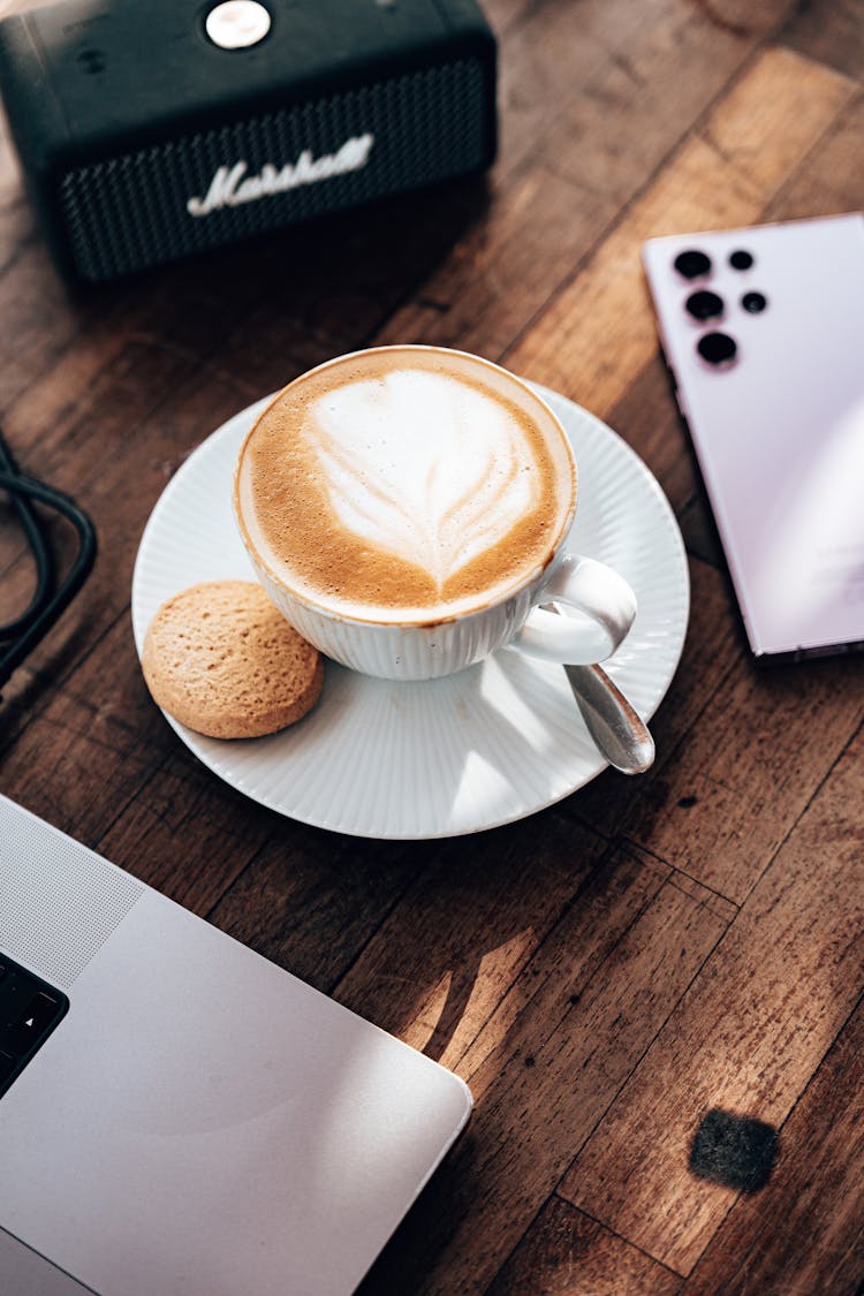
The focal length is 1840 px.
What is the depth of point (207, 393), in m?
0.61
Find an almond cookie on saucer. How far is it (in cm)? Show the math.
Position in the image: (229, 661)
Opposite edges: (150, 626), (316, 700)
Size in pixels = sqrt((316 - 150)^2 + (700 - 626)^2) = 182 px
Physical size ≈ 5.2 cm
Depth = focal length * physical size / size in pixels = 1840 * 5.2 / 182 = 52.6 cm
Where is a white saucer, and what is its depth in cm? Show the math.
Position in the image: (451, 718)
Opposite edges: (141, 649), (680, 644)
Size in pixels = sqrt((680 - 141)^2 + (649 - 644)^2) = 539 px
Physical size ≈ 15.6 cm
Depth = focal length * physical size / size in pixels = 1840 * 15.6 / 539 = 53.3 cm
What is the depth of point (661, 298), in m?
0.62
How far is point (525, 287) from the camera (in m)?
0.63
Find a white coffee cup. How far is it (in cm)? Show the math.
Position in the image: (419, 517)
Opposite edges: (257, 424), (626, 634)
Size in pixels = sqrt((626 - 257)^2 + (634 - 424)^2) = 425 px
Physical size ≈ 11.8 cm
Depth = focal length * physical size / size in pixels = 1840 * 11.8 / 425 = 51.1 cm
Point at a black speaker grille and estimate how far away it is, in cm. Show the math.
Position in the image: (184, 167)
Opposite edges: (68, 229), (487, 105)
Size in pixels = sqrt((487 - 68)^2 + (229 - 105)^2) = 437 px
Physical size ≈ 14.4 cm
Depth = focal length * physical size / size in pixels = 1840 * 14.4 / 437 = 60.6 cm
